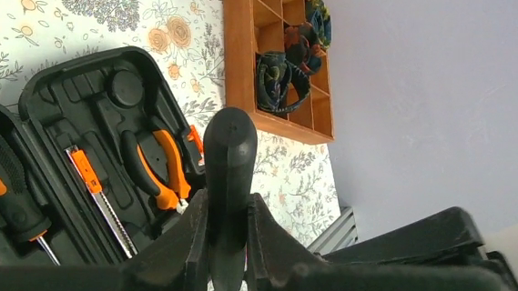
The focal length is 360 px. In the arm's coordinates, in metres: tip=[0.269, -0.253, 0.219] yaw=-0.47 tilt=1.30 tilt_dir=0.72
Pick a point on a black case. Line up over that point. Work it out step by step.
Black case: at (67, 107)
Going straight down, the gripper lands at: (34, 212)
Error right in the image ~ 0.027 m
Error up in the image ~ 0.093 m
Image right, in the arm's axes = (cos(yaw), sin(yaw)) = (cos(-0.47), sin(-0.47)) = (0.892, -0.453)
Image up, in the arm's axes = (-sin(yaw), cos(yaw)) = (0.453, 0.892)
Move = error right * image right + error up * image up = 0.027 * (0.892, -0.453) + 0.093 * (0.453, 0.892) = (0.066, 0.071) m
Goal = tip + move = (0.269, -0.253) + (0.066, 0.071) = (0.335, -0.182) m
Length of the move = sqrt(0.066**2 + 0.071**2) = 0.097 m
Lined up before moving (within 0.02 m)? 0.097 >= 0.02, so no
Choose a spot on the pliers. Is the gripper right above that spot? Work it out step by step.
Pliers: at (171, 198)
Going straight down, the gripper lands at: (34, 212)
Error right in the image ~ 0.132 m
Error up in the image ~ 0.021 m
Image right, in the arm's axes = (cos(yaw), sin(yaw)) = (cos(-0.47), sin(-0.47)) = (0.892, -0.453)
Image up, in the arm's axes = (-sin(yaw), cos(yaw)) = (0.453, 0.892)
Move = error right * image right + error up * image up = 0.132 * (0.892, -0.453) + 0.021 * (0.453, 0.892) = (0.127, -0.041) m
Goal = tip + move = (0.269, -0.253) + (0.127, -0.041) = (0.396, -0.294) m
Length of the move = sqrt(0.127**2 + (-0.041)**2) = 0.133 m
Lined up (within 0.02 m)? 0.133 >= 0.02, so no
